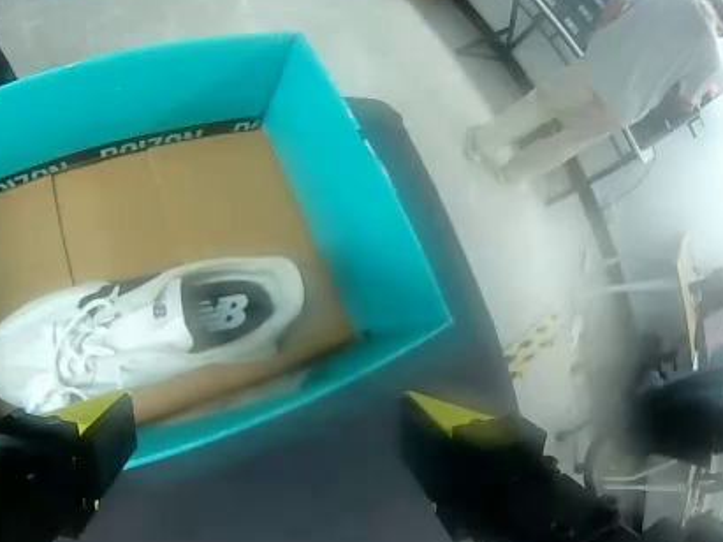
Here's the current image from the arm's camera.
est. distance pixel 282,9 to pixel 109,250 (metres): 1.91
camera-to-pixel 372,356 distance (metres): 0.27
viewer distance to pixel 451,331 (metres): 0.47
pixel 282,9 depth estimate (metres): 1.61
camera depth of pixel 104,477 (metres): 0.07
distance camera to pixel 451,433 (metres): 0.08
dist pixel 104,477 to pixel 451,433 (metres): 0.09
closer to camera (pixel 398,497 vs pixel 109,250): pixel 109,250
